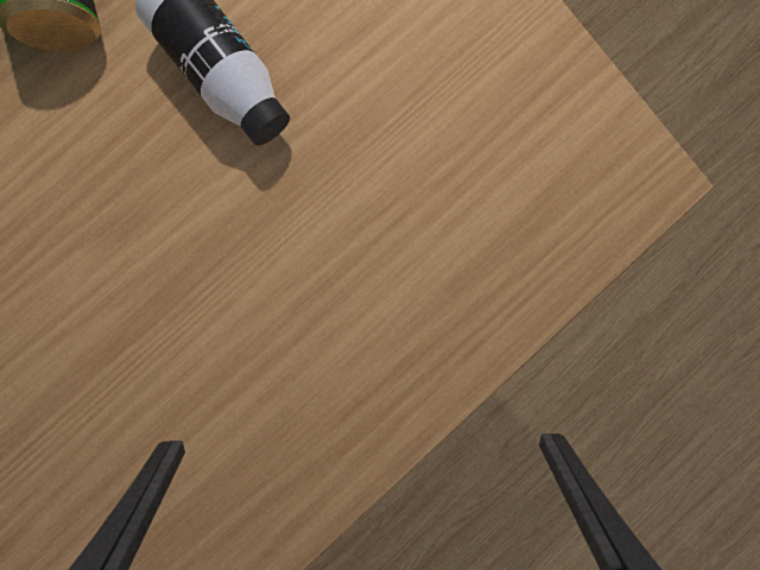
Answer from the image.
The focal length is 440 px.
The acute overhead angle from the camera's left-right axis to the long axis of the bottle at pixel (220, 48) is 51°.
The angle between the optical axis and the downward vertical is 5°.
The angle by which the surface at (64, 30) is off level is 90°.
